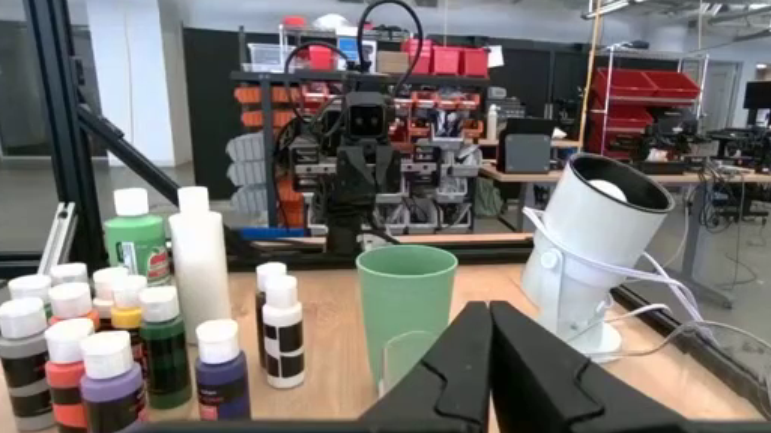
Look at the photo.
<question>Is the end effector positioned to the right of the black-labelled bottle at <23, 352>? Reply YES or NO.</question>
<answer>YES.</answer>
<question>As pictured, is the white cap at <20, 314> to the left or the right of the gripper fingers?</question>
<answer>Left.</answer>
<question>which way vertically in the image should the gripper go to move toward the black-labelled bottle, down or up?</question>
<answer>Down.</answer>
